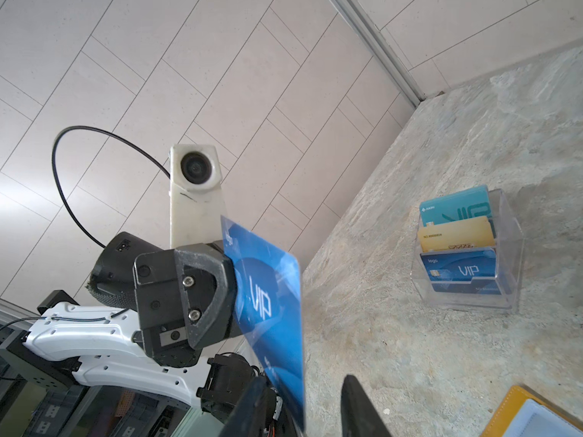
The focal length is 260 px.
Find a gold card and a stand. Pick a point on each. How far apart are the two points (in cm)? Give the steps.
Gold card: at (458, 234), depth ≈ 32.0 cm
Stand: at (509, 251), depth ≈ 28.4 cm
Gap across the image ≈ 4.0 cm
Depth gap = 32.0 - 28.4 = 3.6 cm
Total distance = √(gap across the image² + depth gap²) = √(4.0² + 3.6²) = 5.4 cm
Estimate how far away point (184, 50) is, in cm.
59.2
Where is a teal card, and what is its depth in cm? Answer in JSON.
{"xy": [458, 205], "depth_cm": 32.9}
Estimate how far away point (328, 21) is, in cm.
65.5
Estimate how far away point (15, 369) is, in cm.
34.6
